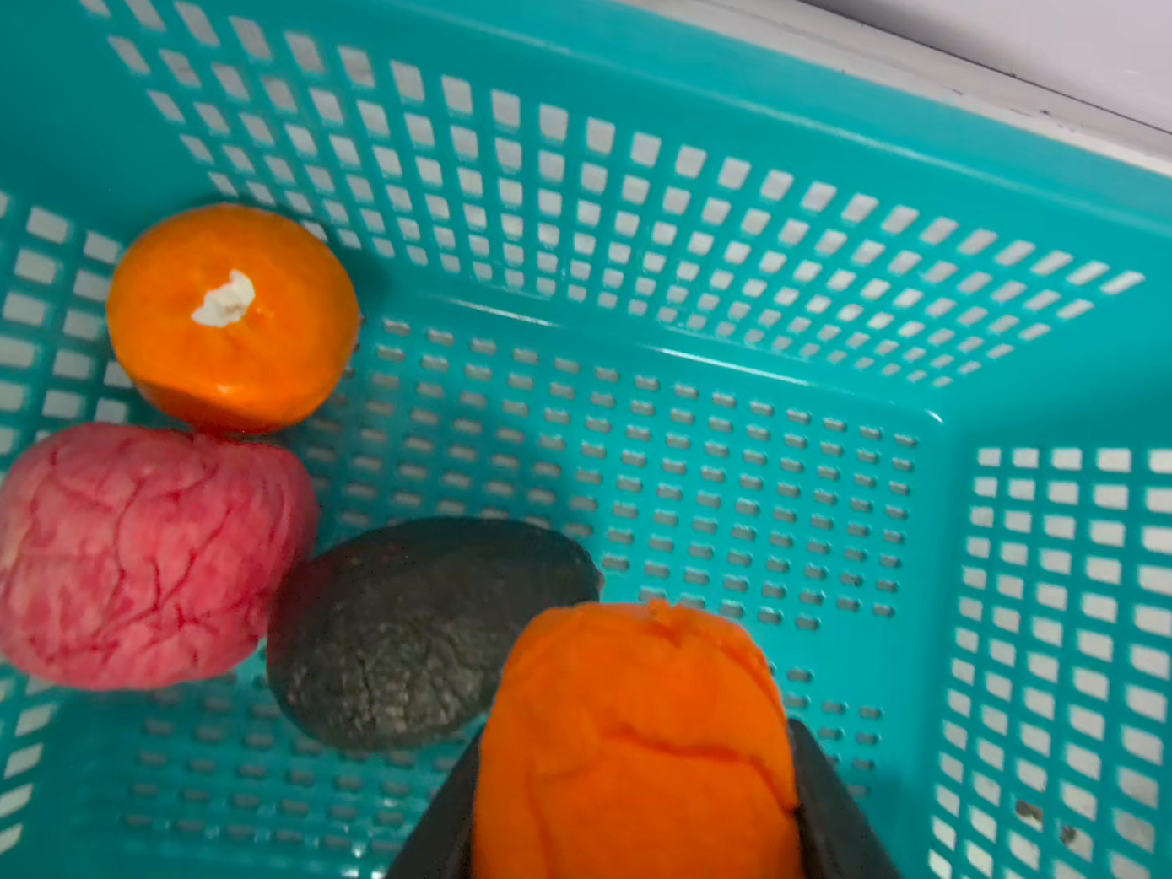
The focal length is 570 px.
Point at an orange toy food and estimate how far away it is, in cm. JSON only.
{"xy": [638, 796], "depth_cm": 6.7}
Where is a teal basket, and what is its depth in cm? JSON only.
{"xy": [920, 389], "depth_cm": 21.8}
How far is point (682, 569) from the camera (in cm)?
21.1
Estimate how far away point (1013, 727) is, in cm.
18.6
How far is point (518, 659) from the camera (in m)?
0.08
